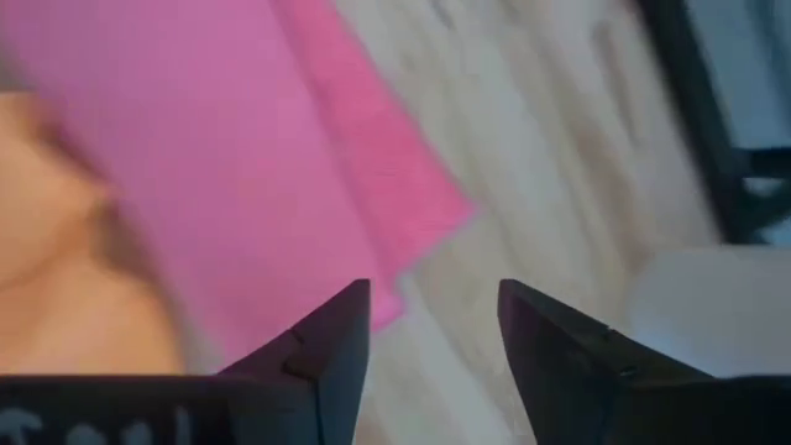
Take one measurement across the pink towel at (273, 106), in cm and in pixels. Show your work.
True size ~ 17.0 cm
Opposite edges: (124, 210), (359, 48)
Size in pixels = sqrt((359 - 124)**2 + (210 - 48)**2) = 285 px
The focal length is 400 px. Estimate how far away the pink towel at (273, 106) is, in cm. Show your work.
Depth = focal length * true size / size in pixels = 400 * 17.0 / 285 = 23.9 cm
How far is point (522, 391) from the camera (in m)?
0.091
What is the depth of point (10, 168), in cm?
19.0
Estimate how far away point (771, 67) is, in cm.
31.8
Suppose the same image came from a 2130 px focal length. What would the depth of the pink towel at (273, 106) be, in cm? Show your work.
Depth = focal length * true size / size in pixels = 2130 * 17.0 / 285 = 127.1 cm
